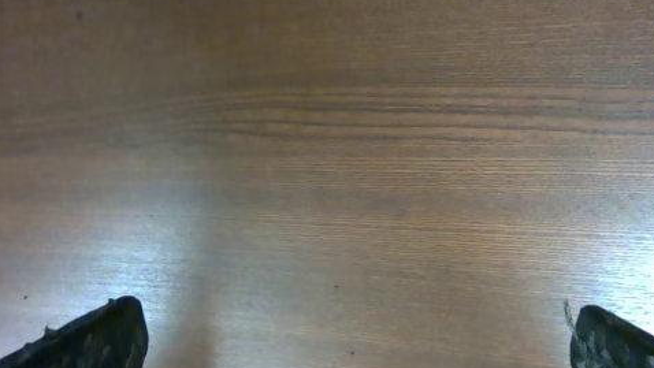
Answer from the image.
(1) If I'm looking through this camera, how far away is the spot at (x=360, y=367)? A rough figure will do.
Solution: Along the camera's viewing axis, the spot at (x=360, y=367) is 0.38 metres out.
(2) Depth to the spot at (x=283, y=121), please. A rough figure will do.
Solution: From where the picture was taken, the spot at (x=283, y=121) is about 0.34 metres away.
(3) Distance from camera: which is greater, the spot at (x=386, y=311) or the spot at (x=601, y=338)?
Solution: Of the pair the spot at (x=386, y=311) and the spot at (x=601, y=338), the one farther out is the spot at (x=386, y=311).
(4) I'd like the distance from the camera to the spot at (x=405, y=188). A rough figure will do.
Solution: The spot at (x=405, y=188) sits 0.32 metres from the camera.
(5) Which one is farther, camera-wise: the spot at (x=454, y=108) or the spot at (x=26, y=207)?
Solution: Of the spot at (x=454, y=108) and the spot at (x=26, y=207), the one with the larger depth is the spot at (x=26, y=207).
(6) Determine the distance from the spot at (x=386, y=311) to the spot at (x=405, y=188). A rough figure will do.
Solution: The spot at (x=386, y=311) and the spot at (x=405, y=188) are 0.11 metres apart.
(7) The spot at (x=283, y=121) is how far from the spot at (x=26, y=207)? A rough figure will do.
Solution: Between the spot at (x=26, y=207) and the spot at (x=283, y=121), the distance is 0.29 metres.
